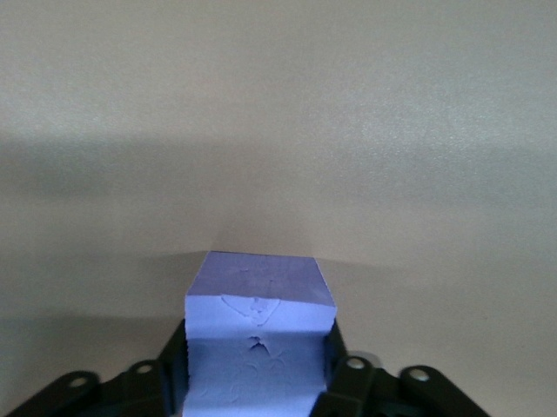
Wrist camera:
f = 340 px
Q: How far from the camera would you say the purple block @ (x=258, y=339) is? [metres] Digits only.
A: 0.14
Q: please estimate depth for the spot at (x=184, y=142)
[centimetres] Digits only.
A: 18
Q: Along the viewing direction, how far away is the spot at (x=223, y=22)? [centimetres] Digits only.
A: 17
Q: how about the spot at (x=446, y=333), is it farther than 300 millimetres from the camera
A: no
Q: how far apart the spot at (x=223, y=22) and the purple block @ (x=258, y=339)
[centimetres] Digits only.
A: 15
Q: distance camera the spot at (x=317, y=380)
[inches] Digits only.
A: 5
